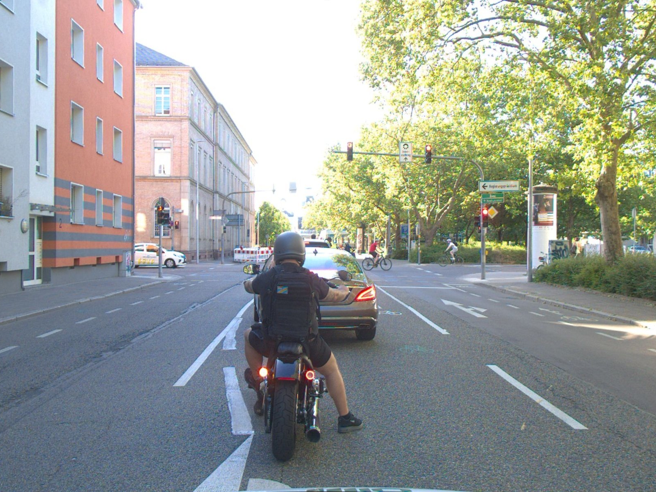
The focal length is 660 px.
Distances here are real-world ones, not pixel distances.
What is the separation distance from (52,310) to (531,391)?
39.7 ft

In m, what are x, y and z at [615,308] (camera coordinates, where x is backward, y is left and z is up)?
(-16.09, -6.96, -1.45)

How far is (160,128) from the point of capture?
48.0 metres

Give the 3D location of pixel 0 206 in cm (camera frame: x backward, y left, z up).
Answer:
(-1763, 876, 102)

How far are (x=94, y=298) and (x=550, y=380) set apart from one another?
14.2 meters

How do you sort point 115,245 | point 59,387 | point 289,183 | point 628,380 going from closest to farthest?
point 59,387 → point 628,380 → point 115,245 → point 289,183

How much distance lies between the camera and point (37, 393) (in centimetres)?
704

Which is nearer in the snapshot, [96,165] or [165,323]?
[165,323]

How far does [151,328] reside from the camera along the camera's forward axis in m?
12.5

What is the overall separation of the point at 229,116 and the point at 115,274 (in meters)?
38.8

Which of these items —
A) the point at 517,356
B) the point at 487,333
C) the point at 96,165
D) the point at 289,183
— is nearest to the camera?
the point at 517,356

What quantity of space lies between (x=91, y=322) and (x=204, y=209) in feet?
139

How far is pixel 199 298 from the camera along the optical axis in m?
19.2

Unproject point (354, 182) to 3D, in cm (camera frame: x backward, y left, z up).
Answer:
(-7786, -317, 709)

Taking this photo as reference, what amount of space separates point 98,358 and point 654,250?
15.6 metres

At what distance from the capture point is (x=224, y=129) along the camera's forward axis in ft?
216

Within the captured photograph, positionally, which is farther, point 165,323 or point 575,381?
point 165,323

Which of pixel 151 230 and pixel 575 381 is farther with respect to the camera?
pixel 151 230

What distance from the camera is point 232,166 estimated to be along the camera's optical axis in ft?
237

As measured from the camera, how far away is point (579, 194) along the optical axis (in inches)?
861

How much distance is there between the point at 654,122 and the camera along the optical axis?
20982mm

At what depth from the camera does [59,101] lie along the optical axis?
21874 millimetres

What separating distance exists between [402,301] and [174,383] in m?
11.0
